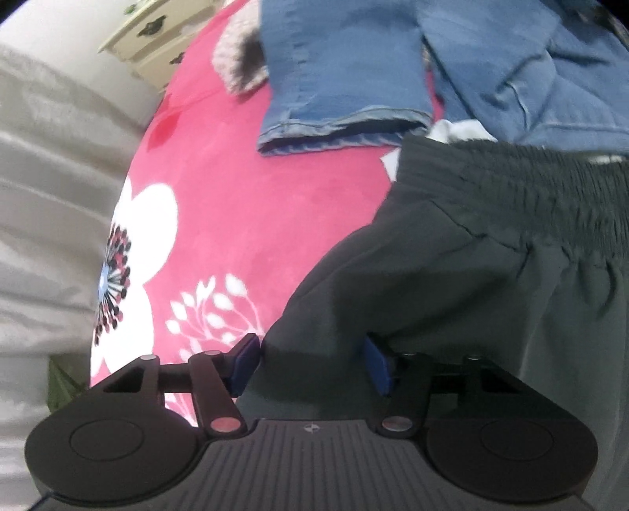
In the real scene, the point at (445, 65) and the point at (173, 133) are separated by 252 mm, point to point.
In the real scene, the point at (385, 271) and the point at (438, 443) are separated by 81 mm, point to point.
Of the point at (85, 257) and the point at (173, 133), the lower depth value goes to the point at (173, 133).
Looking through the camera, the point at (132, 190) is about 261 mm away.
